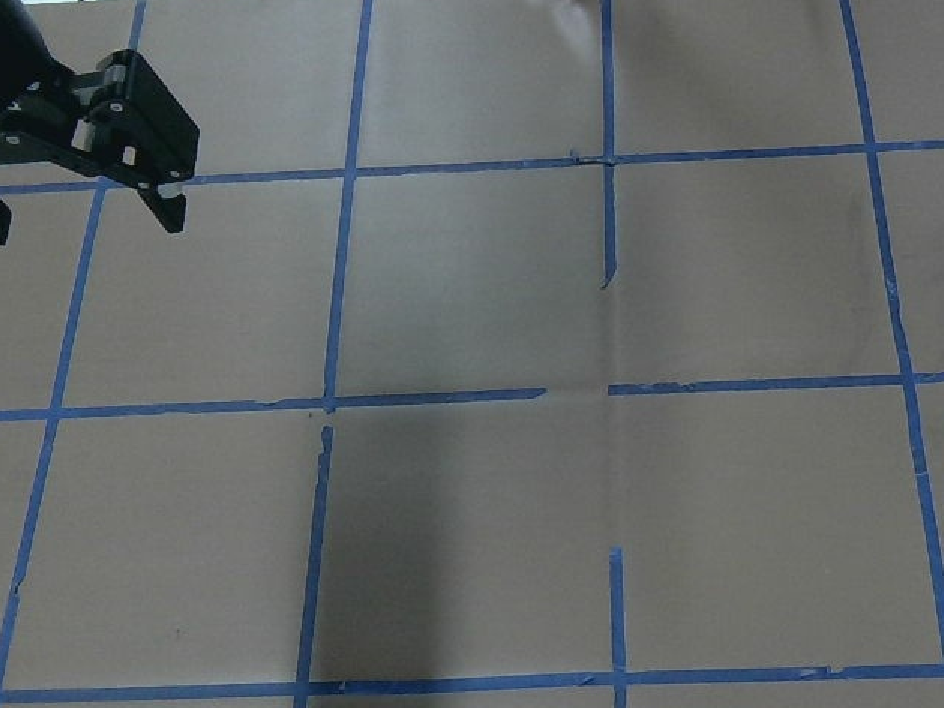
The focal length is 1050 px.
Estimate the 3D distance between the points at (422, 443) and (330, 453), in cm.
7.7
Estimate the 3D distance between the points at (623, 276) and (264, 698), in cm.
45.6
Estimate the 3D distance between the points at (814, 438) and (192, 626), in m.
0.52
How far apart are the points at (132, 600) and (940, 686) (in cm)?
62.5
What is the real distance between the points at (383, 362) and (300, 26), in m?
0.41
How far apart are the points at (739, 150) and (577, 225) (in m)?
0.17
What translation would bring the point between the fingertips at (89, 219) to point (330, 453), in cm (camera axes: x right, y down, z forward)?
4.1, 13.5, 33.4
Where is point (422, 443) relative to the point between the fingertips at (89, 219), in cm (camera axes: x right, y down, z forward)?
11.8, 12.6, 33.4
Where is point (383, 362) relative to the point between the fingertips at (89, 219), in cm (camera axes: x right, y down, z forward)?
7.8, 5.7, 37.0
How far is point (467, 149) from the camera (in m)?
0.99
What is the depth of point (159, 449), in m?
0.89
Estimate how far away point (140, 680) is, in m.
0.80
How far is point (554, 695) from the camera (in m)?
0.78
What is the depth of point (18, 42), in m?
0.42
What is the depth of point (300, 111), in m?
1.03
